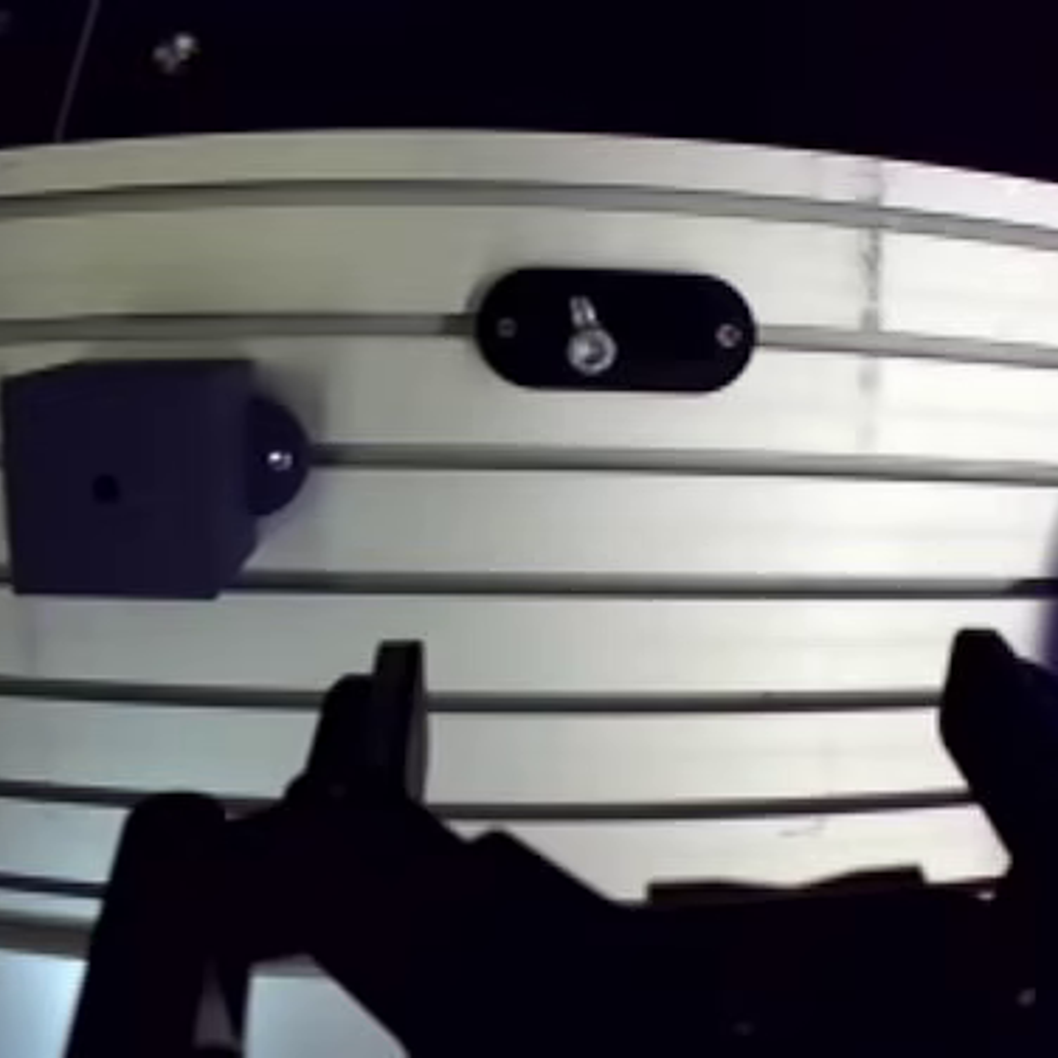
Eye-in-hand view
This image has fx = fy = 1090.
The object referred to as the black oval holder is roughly 106 mm long.
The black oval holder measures 45 mm across.
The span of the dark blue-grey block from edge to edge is 78 mm.
